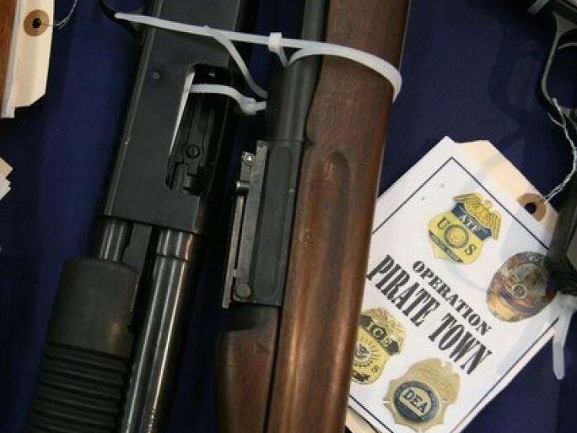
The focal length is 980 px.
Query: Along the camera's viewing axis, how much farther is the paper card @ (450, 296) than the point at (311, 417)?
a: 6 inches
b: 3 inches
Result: b
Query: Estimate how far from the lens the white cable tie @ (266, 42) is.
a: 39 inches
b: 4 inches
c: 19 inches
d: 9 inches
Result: c
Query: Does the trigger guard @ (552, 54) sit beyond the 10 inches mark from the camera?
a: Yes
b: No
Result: a
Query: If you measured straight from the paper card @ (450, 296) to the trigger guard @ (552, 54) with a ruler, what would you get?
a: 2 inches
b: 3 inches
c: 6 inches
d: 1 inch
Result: c
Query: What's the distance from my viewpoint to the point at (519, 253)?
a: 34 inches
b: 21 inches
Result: b
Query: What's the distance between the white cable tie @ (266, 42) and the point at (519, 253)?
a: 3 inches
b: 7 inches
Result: b
